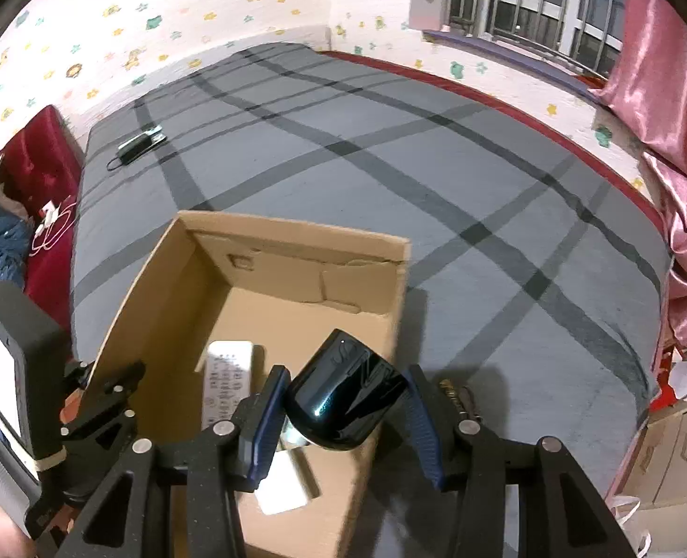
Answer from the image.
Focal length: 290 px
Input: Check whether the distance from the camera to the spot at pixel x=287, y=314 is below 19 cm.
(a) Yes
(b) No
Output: b
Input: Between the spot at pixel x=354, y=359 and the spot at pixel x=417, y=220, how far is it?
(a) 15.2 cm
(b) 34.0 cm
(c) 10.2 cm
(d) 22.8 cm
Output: b
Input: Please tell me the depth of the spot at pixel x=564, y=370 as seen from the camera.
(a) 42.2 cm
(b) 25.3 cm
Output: b
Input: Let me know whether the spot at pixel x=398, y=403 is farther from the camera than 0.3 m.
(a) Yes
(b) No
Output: b
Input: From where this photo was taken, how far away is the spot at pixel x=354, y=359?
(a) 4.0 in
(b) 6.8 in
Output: a
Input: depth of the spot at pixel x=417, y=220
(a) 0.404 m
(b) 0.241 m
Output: a
